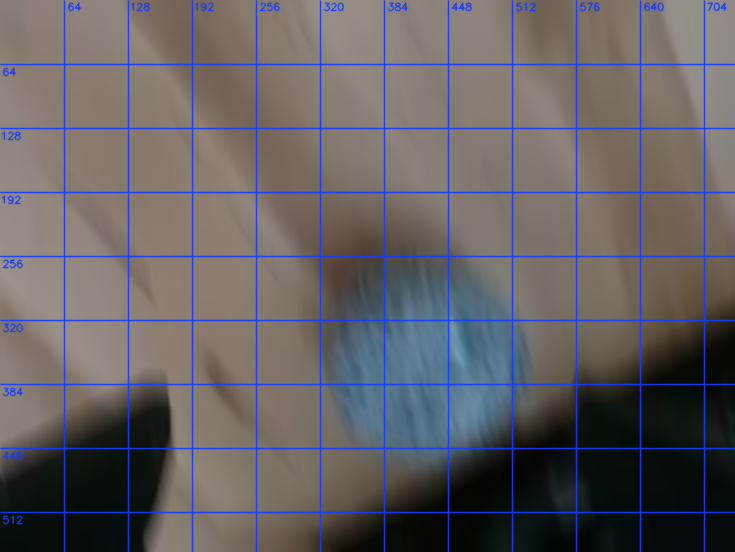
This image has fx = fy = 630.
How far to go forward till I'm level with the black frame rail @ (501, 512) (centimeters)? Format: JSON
{"answer_cm": 9.6}
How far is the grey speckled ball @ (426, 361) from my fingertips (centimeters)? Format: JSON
{"answer_cm": 8.0}
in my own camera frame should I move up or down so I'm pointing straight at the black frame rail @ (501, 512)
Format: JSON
{"answer": "down"}
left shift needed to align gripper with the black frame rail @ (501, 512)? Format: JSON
{"answer": false}
